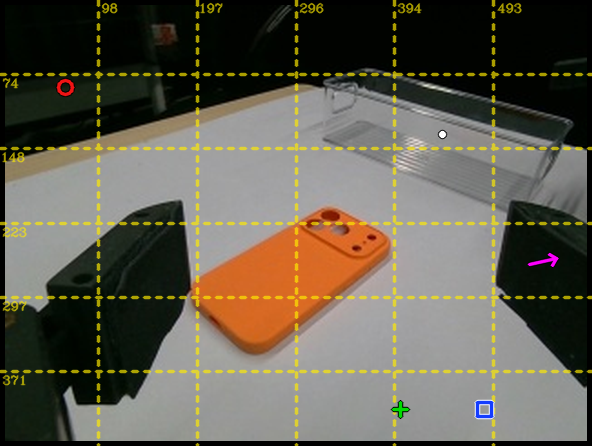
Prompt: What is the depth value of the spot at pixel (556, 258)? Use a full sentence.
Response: The camera sees the spot at pixel (556, 258) at a depth of 8.2 cm.

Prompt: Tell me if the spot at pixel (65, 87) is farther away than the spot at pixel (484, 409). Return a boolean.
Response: true

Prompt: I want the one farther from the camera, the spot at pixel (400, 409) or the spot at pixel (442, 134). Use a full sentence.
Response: Out of the spot at pixel (400, 409) and the spot at pixel (442, 134), the one further from the camera is the spot at pixel (442, 134).

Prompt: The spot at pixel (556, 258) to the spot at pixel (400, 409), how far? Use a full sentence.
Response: The distance from the spot at pixel (556, 258) to the spot at pixel (400, 409) is 16.3 cm.

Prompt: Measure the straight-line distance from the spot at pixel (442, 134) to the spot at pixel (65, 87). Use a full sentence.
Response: A straight line from the spot at pixel (442, 134) to the spot at pixel (65, 87) would be 162.5 cm long.

